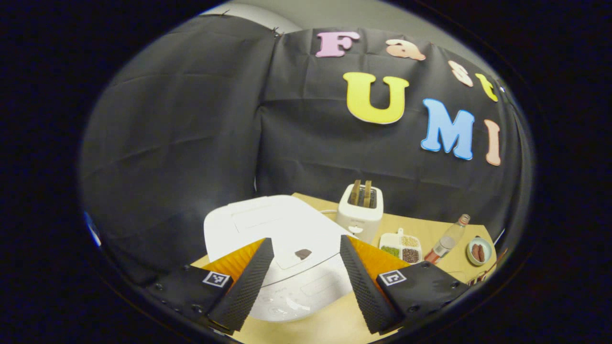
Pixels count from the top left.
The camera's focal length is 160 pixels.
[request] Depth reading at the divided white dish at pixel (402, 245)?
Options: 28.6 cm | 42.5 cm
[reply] 42.5 cm
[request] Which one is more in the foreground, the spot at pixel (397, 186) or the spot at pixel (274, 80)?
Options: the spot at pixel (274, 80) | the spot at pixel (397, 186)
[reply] the spot at pixel (397, 186)
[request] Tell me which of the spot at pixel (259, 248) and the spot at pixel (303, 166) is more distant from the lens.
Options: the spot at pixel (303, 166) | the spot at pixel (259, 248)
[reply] the spot at pixel (303, 166)
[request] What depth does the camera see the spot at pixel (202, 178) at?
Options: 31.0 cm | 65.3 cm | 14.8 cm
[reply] 65.3 cm
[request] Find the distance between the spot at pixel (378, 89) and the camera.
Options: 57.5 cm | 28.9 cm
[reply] 57.5 cm
